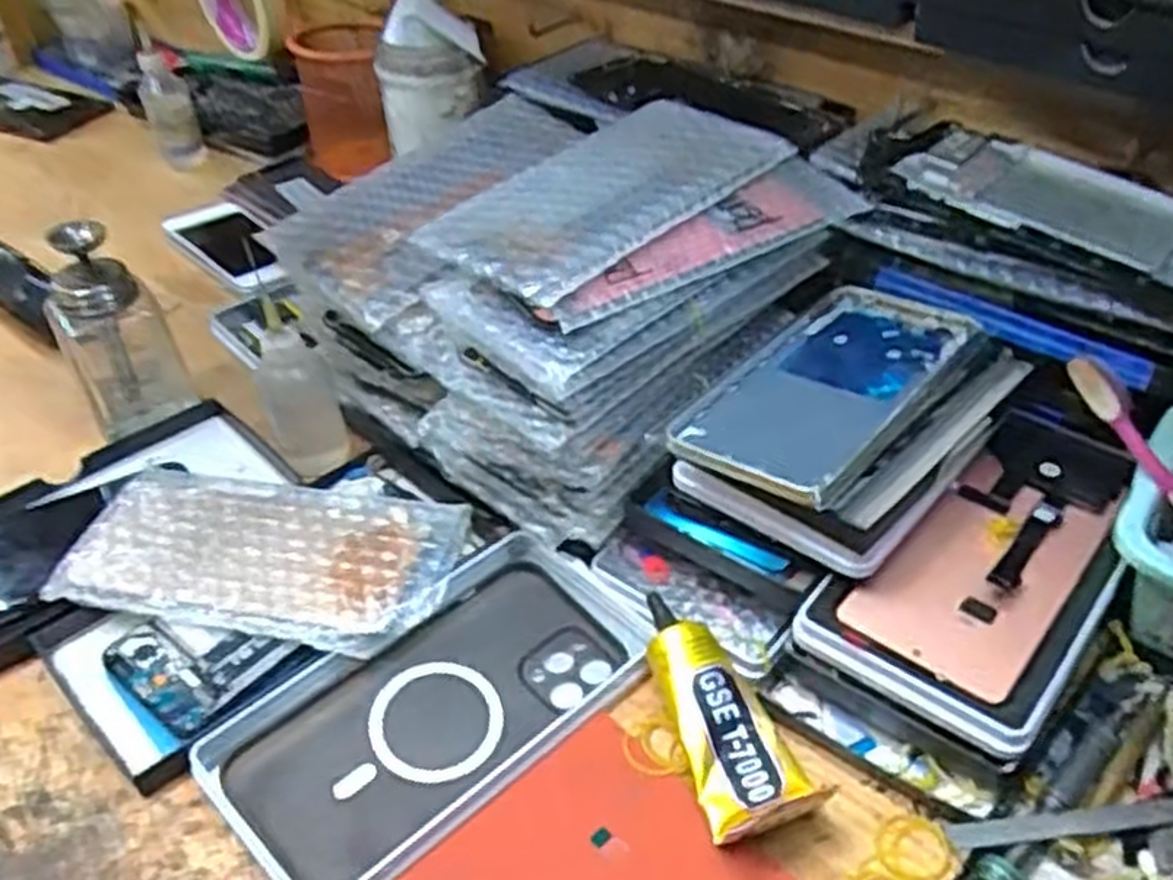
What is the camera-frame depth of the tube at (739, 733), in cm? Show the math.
Edges: (647, 596), (811, 811)
Real span across the view ~ 11.3 cm
Span in the image = sqrt((811 - 647)**2 + (811 - 596)**2) = 270 px
Focal length ~ 1020 px
Depth = focal length * real span / span in the image = 1020 * 11.3 / 270 = 42.7 cm
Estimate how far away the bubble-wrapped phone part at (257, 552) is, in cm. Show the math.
Edges: (92, 520), (445, 585)
Real span across the view ~ 17.2 cm
Span in the image = sqrt((445 - 92)**2 + (585 - 520)**2) = 359 px
Depth = focal length * real span / span in the image = 1020 * 17.2 / 359 = 48.9 cm
